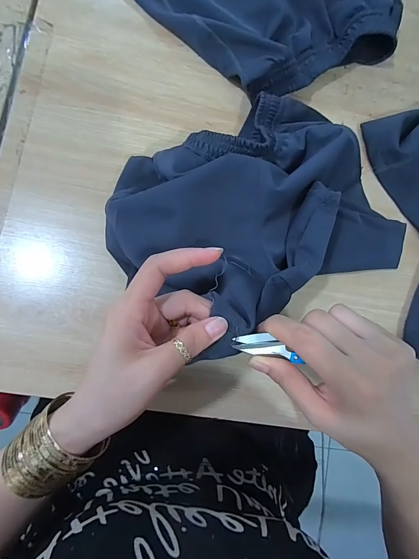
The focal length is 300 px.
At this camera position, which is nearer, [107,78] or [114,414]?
[114,414]

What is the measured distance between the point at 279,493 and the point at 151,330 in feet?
1.021

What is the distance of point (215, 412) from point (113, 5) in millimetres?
534

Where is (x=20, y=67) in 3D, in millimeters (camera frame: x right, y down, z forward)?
(-233, -262, 366)

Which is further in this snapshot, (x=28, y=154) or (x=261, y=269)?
(x=28, y=154)

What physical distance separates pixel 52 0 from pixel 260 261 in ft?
1.396

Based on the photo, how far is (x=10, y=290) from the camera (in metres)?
0.347

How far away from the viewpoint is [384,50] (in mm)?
399

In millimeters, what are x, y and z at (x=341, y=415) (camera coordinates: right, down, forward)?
(83, 85, 190)

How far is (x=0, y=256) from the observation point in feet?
1.136

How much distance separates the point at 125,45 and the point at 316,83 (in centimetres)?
26.2

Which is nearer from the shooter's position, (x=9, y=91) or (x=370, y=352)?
(x=370, y=352)

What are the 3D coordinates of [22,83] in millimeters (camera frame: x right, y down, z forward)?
(-230, -241, 365)

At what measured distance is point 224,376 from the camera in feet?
1.197

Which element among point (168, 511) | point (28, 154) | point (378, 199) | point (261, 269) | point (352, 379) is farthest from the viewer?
point (378, 199)

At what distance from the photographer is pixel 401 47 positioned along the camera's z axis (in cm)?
43.5

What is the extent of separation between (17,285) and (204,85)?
0.346m

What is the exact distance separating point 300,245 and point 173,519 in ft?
0.854

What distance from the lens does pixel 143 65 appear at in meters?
0.388

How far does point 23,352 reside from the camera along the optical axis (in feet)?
1.130

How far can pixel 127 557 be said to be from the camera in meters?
0.179

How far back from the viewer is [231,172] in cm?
29.6

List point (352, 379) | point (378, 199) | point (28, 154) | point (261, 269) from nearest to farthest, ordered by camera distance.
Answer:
point (352, 379) → point (261, 269) → point (28, 154) → point (378, 199)
